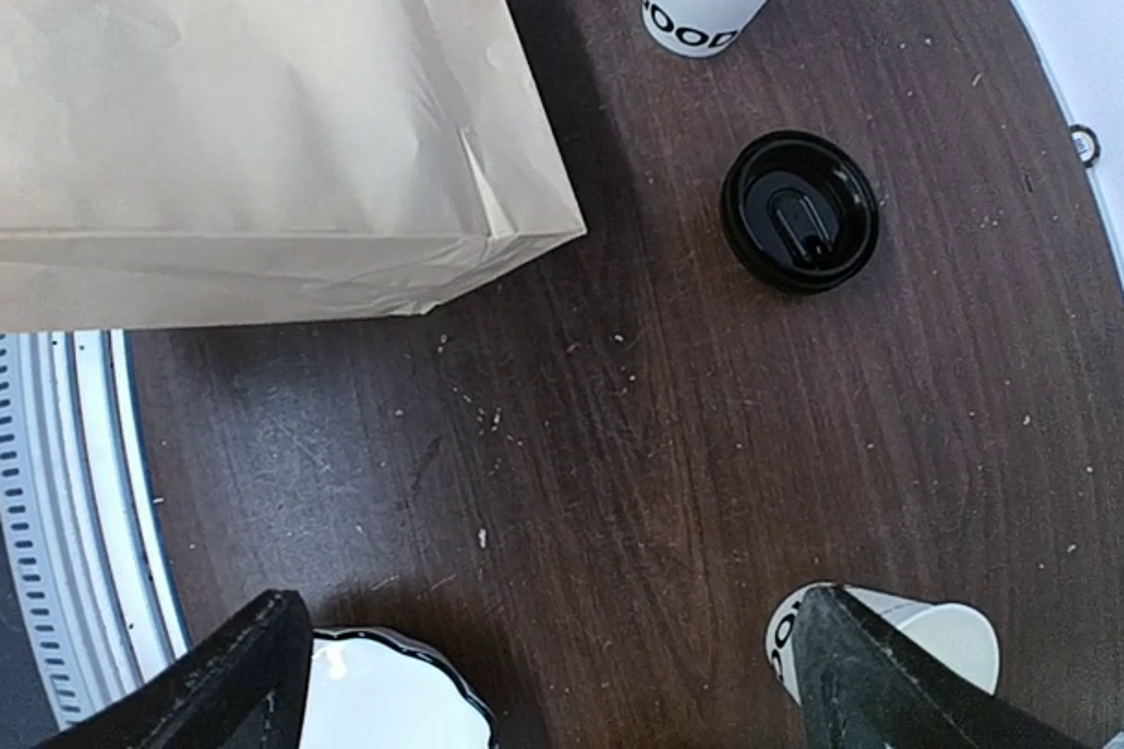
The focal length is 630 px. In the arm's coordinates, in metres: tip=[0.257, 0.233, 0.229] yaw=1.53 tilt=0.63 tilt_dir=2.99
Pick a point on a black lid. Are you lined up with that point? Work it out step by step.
Black lid: pixel (798, 200)
Where the gripper would land if lowered straight down: (518, 504)
Gap right in the picture ≈ 0.156 m
Gap up in the picture ≈ 0.157 m
Picture right, in the arm's axes = (cos(yaw), sin(yaw)) = (cos(1.53), sin(1.53)) = (0.041, 0.999)
Picture up, in the arm's axes = (-sin(yaw), cos(yaw)) = (-0.999, 0.041)
Move = gap right * picture right + gap up * picture up = 0.156 * (0.041, 0.999) + 0.157 * (-0.999, 0.041) = (-0.150, 0.162) m
New position = tip + move = (0.257, 0.233) + (-0.150, 0.162) = (0.107, 0.395) m
Distance to move = sqrt((-0.150)^2 + 0.162^2) = 0.221 m
Lined up (within 0.02 m)? 0.221 >= 0.02, so no
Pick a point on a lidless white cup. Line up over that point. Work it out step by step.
Lidless white cup: pixel (953, 633)
Where the gripper would land if lowered straight down: (518, 504)
Gap right in the picture ≈ 0.178 m
Gap up in the picture ≈ -0.064 m
Picture right, in the arm's axes = (cos(yaw), sin(yaw)) = (cos(1.53), sin(1.53)) = (0.041, 0.999)
Picture up, in the arm's axes = (-sin(yaw), cos(yaw)) = (-0.999, 0.041)
Move = gap right * picture right + gap up * picture up = 0.178 * (0.041, 0.999) + (-0.064) * (-0.999, 0.041) = (0.071, 0.175) m
New position = tip + move = (0.257, 0.233) + (0.071, 0.175) = (0.328, 0.408) m
Distance to move = sqrt(0.071^2 + 0.175^2) = 0.189 m
Lined up to begin with (within 0.02 m)? 0.189 >= 0.02, so no
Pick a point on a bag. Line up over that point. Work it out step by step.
Bag: pixel (240, 95)
Where the gripper would land if lowered straight down: (518, 504)
Gap right in the picture ≈ -0.082 m
Gap up in the picture ≈ 0.126 m
Picture right, in the arm's axes = (cos(yaw), sin(yaw)) = (cos(1.53), sin(1.53)) = (0.041, 0.999)
Picture up, in the arm's axes = (-sin(yaw), cos(yaw)) = (-0.999, 0.041)
Move = gap right * picture right + gap up * picture up = -0.082 * (0.041, 0.999) + 0.126 * (-0.999, 0.041) = (-0.129, -0.077) m
New position = tip + move = (0.257, 0.233) + (-0.129, -0.077) = (0.128, 0.156) m
Distance to move = sqrt((-0.129)^2 + (-0.077)^2) = 0.150 m
Lined up to begin with (within 0.02 m)? 0.150 >= 0.02, so no
